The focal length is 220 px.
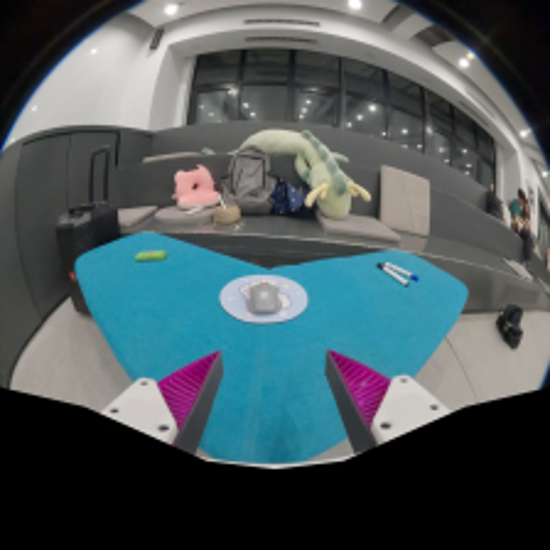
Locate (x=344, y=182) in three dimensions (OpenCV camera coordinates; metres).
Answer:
(0.371, -0.486, 1.031)

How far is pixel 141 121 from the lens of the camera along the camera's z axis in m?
1.42

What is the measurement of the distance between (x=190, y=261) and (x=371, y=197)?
1.33 m

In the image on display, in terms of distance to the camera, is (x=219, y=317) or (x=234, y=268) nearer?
(x=219, y=317)

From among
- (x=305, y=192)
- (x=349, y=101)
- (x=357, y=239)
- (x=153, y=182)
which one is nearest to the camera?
(x=357, y=239)

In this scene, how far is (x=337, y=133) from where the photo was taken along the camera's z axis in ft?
5.49

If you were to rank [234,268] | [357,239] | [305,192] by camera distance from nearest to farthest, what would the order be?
[234,268] → [357,239] → [305,192]

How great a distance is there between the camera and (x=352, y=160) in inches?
69.92

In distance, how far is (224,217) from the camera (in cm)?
109.5

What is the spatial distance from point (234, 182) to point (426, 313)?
1.20 meters

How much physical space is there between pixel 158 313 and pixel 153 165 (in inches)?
58.04

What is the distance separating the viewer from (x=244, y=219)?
1.22 m

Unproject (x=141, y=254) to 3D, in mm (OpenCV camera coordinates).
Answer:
(-456, -68, 627)

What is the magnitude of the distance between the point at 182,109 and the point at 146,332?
3173 millimetres

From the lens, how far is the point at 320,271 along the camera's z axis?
0.65m

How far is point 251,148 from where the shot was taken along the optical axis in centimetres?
120.4

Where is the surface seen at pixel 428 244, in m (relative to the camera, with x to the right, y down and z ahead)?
(1.012, -0.197, 1.143)

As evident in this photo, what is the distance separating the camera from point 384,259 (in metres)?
0.80

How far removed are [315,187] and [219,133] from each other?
1.28 metres

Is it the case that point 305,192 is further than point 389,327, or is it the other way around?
point 305,192

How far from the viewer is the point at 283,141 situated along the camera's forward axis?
1.27m

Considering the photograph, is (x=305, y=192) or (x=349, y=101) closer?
(x=305, y=192)

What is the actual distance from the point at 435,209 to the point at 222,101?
9.727ft
